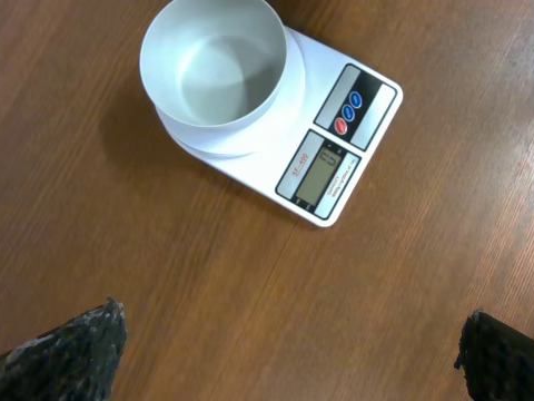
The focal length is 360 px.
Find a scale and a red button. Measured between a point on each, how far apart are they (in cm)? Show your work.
Scale: at (296, 156), depth ≈ 33.2 cm
Red button: at (340, 126), depth ≈ 33.6 cm
Offset in the image plane ≈ 5.0 cm
Depth offset = 33.6 − 33.2 = 0.4 cm
Straight-line distance = √(offset in the image plane² + depth offset²) = √(5.0² + 0.4²) = 5.0 cm
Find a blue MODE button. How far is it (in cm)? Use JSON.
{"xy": [356, 99], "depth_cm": 33.8}
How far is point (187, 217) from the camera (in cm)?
35.5
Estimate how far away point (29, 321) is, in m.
0.354
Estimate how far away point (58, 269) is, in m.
0.359
